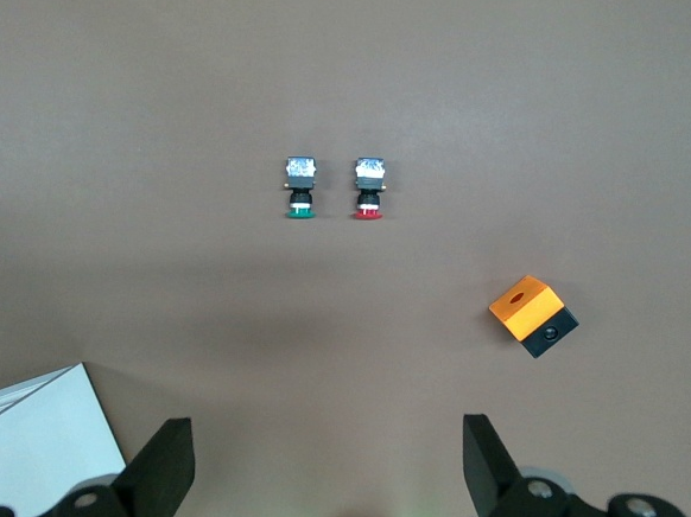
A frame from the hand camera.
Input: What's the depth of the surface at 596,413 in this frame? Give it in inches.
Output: 25.8 inches or so.
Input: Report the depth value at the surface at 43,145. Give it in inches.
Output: 24.7 inches or so.
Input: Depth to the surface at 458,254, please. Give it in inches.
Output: It's about 24.7 inches away.
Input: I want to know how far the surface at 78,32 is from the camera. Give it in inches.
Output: Roughly 23.7 inches from the viewpoint.
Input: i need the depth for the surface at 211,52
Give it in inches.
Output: Depth: 23.5 inches.
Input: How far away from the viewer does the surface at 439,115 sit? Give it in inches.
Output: Close to 23.5 inches.
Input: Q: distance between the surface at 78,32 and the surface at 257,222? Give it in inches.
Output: It's about 13.2 inches.
